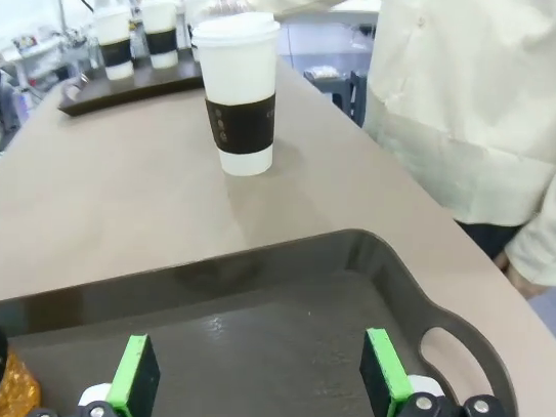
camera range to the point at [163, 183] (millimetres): 414
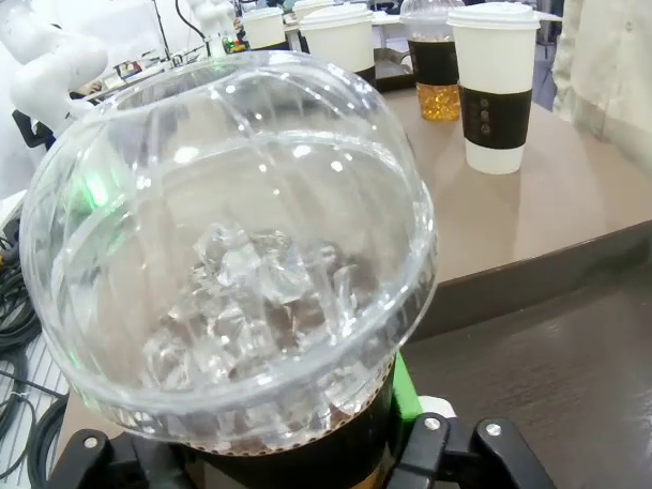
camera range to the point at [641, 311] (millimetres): 197
